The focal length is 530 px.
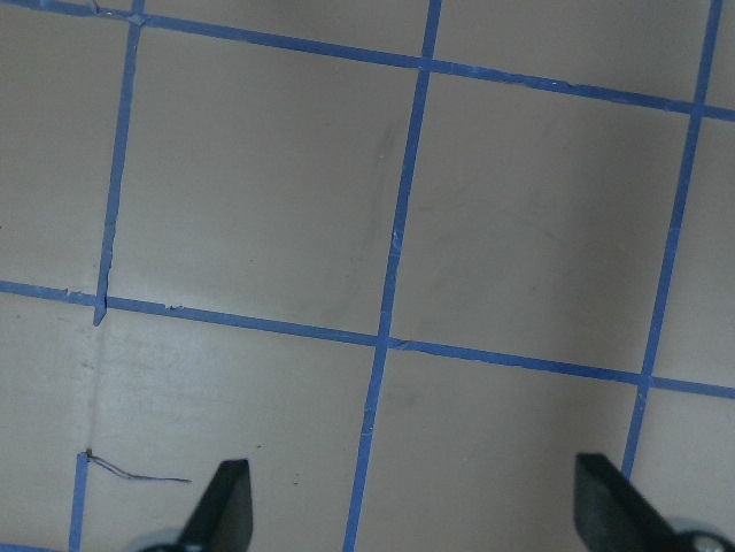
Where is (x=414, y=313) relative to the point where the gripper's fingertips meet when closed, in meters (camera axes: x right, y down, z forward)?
(0.024, -0.024, 0.305)

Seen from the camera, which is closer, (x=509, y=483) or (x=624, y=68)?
(x=624, y=68)

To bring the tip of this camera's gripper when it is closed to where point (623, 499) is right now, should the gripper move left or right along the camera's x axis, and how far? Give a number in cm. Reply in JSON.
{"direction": "right", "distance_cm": 4.6}

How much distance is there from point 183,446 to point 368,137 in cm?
31.7

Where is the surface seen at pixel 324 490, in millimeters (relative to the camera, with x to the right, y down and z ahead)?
(-45, 197, 479)

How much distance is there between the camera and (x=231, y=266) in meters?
0.458

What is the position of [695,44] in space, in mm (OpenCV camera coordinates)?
(272, -193, 446)

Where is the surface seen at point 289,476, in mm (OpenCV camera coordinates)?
(-76, 183, 477)

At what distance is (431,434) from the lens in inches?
18.72

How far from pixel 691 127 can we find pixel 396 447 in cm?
37.9

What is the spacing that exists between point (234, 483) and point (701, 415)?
48.6 cm

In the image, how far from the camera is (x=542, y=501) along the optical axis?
0.484 metres

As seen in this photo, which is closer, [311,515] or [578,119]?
[578,119]

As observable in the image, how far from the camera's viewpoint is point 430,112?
1.470 ft

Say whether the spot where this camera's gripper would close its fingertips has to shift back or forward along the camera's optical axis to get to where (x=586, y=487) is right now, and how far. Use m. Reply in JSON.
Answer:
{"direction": "back", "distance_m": 0.022}

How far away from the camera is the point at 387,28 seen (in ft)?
1.446

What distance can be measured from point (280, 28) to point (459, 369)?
12.91 inches

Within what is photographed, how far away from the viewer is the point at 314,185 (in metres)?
0.452

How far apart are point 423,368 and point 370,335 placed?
0.182ft

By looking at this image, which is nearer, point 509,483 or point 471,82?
point 471,82

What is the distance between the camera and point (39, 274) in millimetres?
456

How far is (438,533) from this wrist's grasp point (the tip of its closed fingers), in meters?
0.374

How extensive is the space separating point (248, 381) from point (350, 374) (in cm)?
9.0

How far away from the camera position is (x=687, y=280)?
0.466 meters

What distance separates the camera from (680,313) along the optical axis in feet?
1.538
